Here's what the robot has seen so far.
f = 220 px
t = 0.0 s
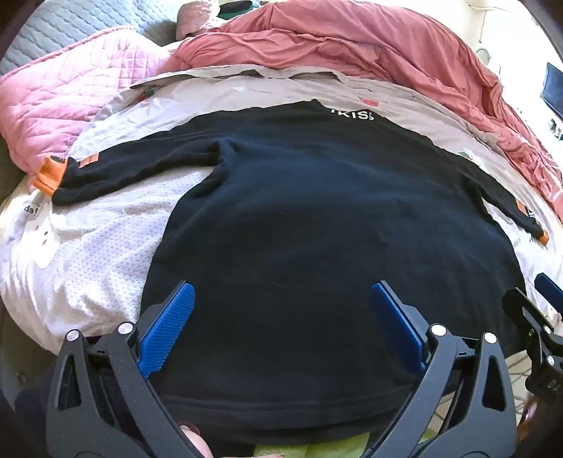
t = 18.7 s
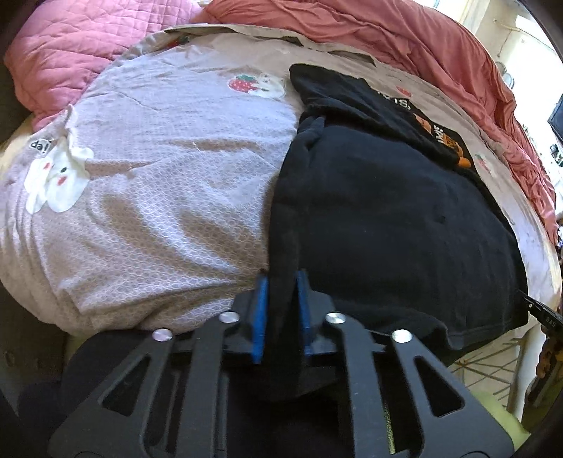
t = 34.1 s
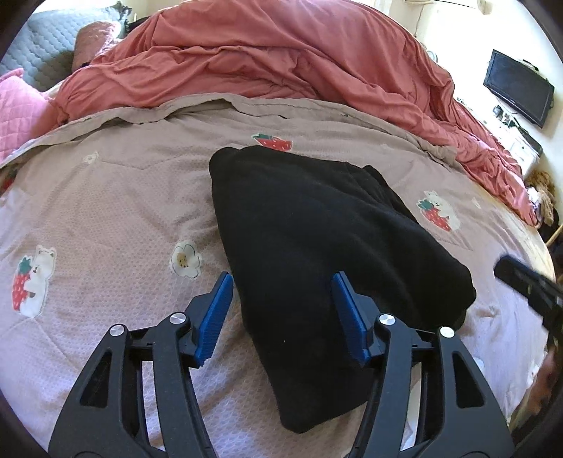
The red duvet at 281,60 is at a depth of 404 mm.
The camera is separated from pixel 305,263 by 128 mm.
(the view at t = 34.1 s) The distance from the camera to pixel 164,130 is 313 mm.
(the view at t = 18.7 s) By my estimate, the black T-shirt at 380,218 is 160 mm from the camera.
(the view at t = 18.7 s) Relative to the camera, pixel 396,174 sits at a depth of 193 mm.
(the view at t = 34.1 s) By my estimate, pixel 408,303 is 116 mm from the camera.
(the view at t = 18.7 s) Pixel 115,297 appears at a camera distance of 97 mm.
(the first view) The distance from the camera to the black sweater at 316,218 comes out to 185 mm.
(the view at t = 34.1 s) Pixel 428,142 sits 474 mm from the camera.
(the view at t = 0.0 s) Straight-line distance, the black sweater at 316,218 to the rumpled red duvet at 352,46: 654 mm.
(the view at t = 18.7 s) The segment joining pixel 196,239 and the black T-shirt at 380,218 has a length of 136 mm.
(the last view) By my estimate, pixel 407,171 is 358 mm from the camera.
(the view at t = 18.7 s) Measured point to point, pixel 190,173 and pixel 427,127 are 402 mm apart.
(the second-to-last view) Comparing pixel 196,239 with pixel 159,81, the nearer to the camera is pixel 196,239.
